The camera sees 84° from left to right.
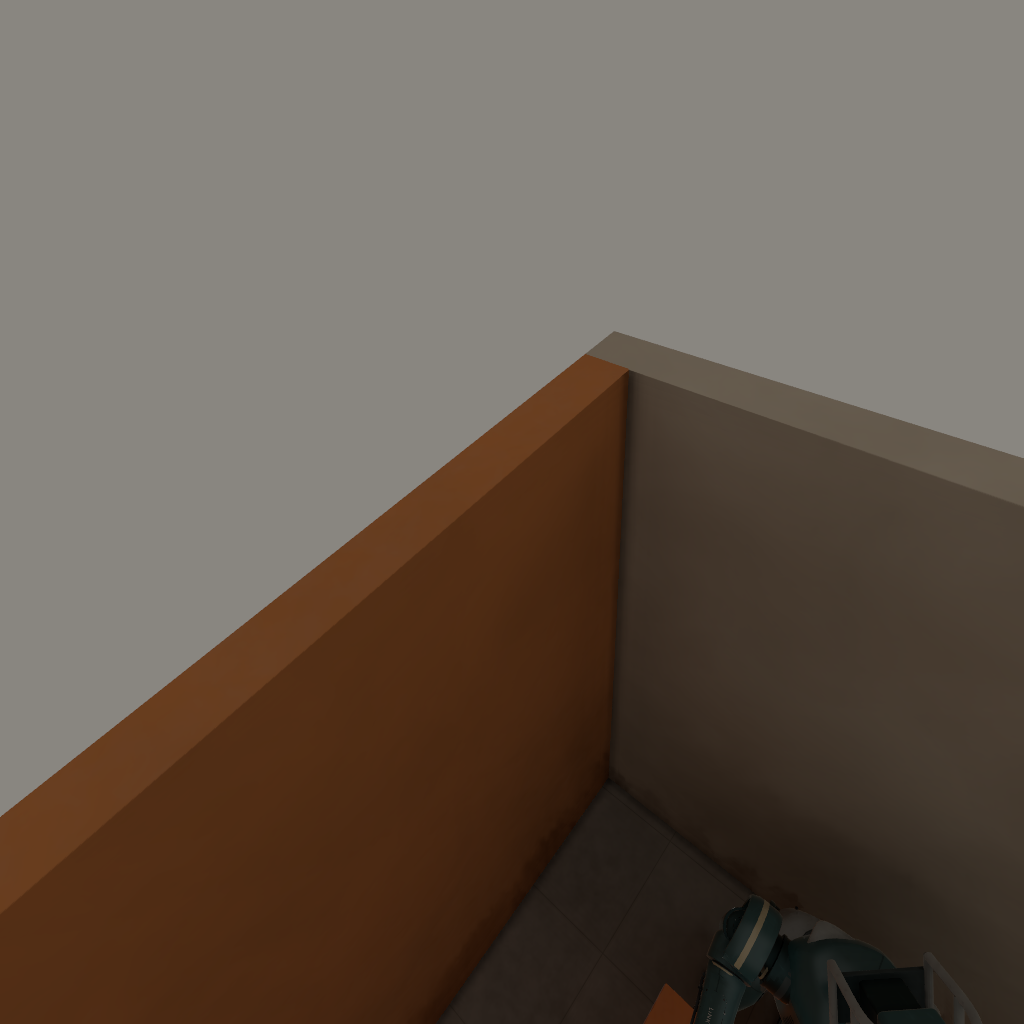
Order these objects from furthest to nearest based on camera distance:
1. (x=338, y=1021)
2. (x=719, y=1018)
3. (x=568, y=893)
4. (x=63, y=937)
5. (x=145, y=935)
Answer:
(x=568, y=893) > (x=338, y=1021) > (x=719, y=1018) > (x=145, y=935) > (x=63, y=937)

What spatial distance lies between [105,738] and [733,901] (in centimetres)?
247.3

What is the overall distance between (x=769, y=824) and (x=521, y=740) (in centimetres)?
94.8

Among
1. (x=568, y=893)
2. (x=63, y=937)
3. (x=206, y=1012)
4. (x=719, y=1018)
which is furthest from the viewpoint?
(x=568, y=893)

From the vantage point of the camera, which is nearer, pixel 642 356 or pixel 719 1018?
pixel 642 356

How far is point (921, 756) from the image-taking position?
1.136 metres

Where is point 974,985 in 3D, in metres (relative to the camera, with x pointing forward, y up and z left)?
(1.551, -1.301, -1.271)

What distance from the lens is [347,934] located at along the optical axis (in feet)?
3.786

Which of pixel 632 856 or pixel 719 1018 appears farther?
pixel 632 856

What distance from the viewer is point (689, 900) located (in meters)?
2.275

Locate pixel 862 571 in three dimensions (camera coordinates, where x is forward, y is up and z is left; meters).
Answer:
(0.955, -0.101, -0.593)

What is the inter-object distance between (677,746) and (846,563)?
1162 mm

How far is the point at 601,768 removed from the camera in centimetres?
240.6

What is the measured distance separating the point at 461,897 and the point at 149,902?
121.4 centimetres

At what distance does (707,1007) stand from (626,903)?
47.07 inches

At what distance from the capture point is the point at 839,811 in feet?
4.814

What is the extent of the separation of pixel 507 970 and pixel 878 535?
7.378 feet

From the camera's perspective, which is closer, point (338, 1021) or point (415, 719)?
point (415, 719)

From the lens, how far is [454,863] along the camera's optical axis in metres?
1.474

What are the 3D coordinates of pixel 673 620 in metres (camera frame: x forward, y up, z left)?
(1.438, -0.276, -0.411)

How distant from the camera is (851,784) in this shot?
1.357 meters

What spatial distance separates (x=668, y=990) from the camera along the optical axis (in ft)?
5.032

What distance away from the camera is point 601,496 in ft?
3.862
